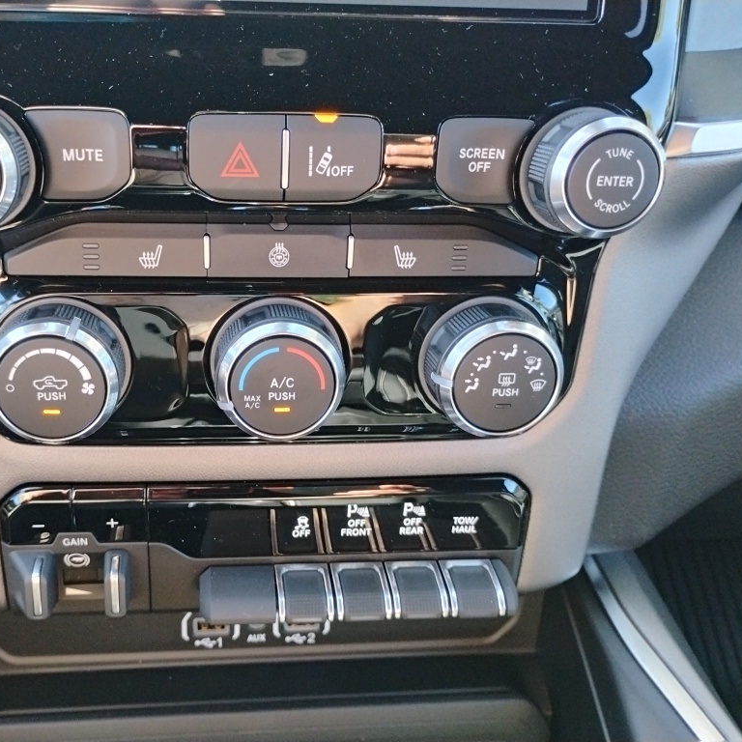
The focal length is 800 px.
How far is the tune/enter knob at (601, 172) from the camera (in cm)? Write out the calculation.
Opposite edges: (519, 172), (664, 172)
Real span ≈ 4.4 cm
Apparent span = 664 - 519 = 145 px
Distance from the camera = focal length × real span / apparent span = 800 × 4.4 / 145 = 24.3 cm
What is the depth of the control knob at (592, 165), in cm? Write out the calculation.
Opposite edges: (518, 173), (664, 172)
Real span ≈ 4.4 cm
Apparent span = √((664 - 518)² + (173 - 172)²) = 146 px
Distance from the camera = focal length × real span / apparent span = 800 × 4.4 / 146 = 24.1 cm
